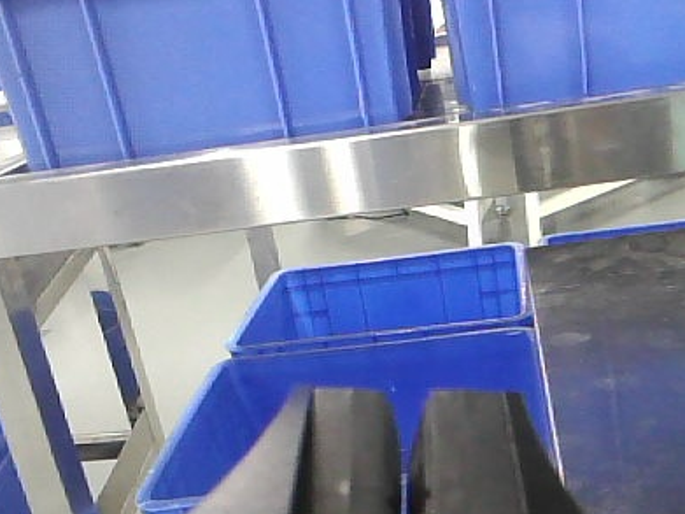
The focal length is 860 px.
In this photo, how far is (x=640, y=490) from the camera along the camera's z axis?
1.179 ft

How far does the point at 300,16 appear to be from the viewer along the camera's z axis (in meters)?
0.662

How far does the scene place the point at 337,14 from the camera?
658 mm

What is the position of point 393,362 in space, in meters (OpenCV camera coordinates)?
(0.067, 0.137, 1.124)

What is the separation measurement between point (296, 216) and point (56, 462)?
323 mm

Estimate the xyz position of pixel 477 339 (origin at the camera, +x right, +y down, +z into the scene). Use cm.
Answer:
(17.5, 10.7, 111.2)

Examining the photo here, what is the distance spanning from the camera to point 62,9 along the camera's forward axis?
68.2 centimetres

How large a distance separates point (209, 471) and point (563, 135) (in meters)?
0.588

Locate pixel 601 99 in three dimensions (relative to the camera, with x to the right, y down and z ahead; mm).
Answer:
(191, -116, 630)

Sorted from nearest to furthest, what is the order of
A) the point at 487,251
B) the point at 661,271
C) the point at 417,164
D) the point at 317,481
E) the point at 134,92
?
the point at 317,481
the point at 661,271
the point at 417,164
the point at 134,92
the point at 487,251

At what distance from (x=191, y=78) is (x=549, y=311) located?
1.119 feet

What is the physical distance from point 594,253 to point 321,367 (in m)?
0.575

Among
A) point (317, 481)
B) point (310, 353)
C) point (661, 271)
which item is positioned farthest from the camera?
point (310, 353)

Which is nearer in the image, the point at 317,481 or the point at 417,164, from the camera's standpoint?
the point at 317,481

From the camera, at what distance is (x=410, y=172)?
0.644 m

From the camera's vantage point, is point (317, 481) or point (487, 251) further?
point (487, 251)

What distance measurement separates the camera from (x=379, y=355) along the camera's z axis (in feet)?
3.690

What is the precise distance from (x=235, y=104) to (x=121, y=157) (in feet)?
0.352

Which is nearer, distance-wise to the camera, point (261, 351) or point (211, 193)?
point (211, 193)

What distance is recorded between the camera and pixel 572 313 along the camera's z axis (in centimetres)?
52.8

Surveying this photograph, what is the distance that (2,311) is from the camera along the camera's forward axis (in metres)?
0.724

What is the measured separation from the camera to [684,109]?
0.597 meters

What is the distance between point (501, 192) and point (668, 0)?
0.621 ft
